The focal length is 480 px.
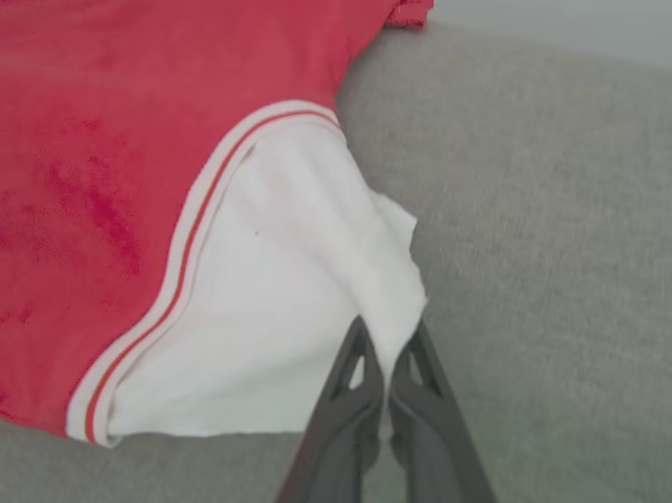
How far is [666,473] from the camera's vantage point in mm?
155

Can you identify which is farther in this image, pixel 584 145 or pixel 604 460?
pixel 584 145

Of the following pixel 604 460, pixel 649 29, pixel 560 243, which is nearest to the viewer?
pixel 604 460

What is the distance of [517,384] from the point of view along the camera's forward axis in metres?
0.175

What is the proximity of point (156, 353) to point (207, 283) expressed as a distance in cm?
2.9

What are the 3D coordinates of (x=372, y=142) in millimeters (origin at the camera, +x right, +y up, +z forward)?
(19, 56, 246)

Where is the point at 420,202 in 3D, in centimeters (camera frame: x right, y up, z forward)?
(3.9, 2.3, 22.2)

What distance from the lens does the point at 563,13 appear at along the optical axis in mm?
385

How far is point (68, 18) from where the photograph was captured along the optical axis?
264 millimetres

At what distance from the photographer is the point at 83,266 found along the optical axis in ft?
0.663

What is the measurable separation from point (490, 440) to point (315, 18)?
0.693 ft

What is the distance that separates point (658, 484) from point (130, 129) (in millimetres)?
249

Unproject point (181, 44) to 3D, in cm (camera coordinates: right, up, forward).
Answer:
(-7.7, 10.4, 24.5)

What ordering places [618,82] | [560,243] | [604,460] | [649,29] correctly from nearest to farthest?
1. [604,460]
2. [560,243]
3. [618,82]
4. [649,29]

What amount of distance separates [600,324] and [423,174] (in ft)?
0.336

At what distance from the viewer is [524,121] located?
0.246 metres

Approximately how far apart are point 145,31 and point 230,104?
3.15 inches

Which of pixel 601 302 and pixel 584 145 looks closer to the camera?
pixel 601 302

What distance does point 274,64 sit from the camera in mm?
226

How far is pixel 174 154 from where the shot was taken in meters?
0.211

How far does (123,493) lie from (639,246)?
22.6cm

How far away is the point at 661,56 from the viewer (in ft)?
1.264
